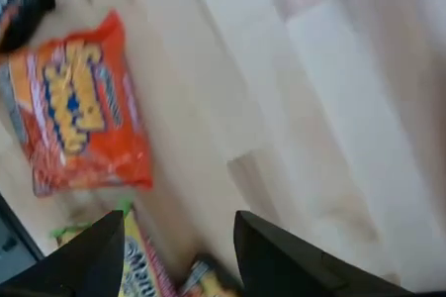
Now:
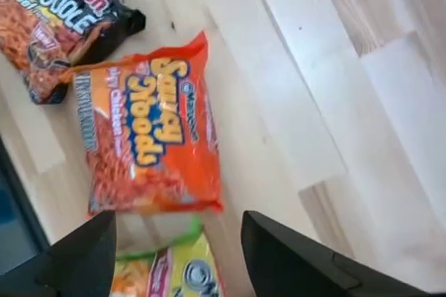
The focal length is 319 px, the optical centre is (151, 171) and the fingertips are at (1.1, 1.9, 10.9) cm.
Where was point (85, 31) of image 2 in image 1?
out of view
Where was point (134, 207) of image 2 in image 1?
[72, 188]
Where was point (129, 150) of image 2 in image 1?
[55, 140]
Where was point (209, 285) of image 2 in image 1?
[136, 256]
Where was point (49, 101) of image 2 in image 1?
out of view
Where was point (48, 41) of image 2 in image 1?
out of view
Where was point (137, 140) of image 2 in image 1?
[62, 130]
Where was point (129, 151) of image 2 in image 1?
[56, 141]
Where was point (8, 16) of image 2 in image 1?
out of view
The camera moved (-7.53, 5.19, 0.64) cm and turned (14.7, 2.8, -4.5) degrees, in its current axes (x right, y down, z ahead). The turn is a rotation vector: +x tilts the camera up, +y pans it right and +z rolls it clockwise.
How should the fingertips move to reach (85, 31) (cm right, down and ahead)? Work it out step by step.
Same point in image 1: out of view, so can't triangulate
Depth ≈ 25.9 cm
Right of the camera = (x - centre x) × depth / focal length = (85 - 151) × 25.9 / 319 = -5.4 cm
Down from the camera = (y - centre y) × depth / focal length = (31 - 171) × 25.9 / 319 = -11.4 cm
From the fingertips = (right, down, depth) - fingertips = (-5.4, -11.4, 25.9) - (1.1, 1.9, 10.9) = (-6.5, -13.3, 15.0) cm
Would closing now pinch that exact spot? no
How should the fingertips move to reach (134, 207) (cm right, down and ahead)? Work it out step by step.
Same point in image 1: (72, 188)
Lens distortion: small
Without the rotation = (72, 188) rotated by (-14.7, -2.8, 4.5) degrees = (47, 266)
Shift in x = 47 - 134 = -87 px
Pixels from centre = 47 - 151 = -104 px
Depth = (focal length × move right - pixels from centre × move ahead) / shift = (319 × (-7.53) - (-104) × 0.64) / (-87) = (-2402.07 - (-66.56)) / (-87) = -2335.51 / (-87) = 26.8 cm
Right of the camera = (x - centre x) × depth / focal length = (134 - 151) × 26.8 / 319 = -1.4 cm
Down from the camera = (y - centre y) × depth / focal length = (207 - 171) × 26.8 / 319 = 3.0 cm
From the fingertips = (right, down, depth) - fingertips = (-1.4, 3.0, 26.8) - (1.1, 1.9, 10.9) = (-2.5, 1.1, 15.9) cm
Would closing now pinch that exact spot? no
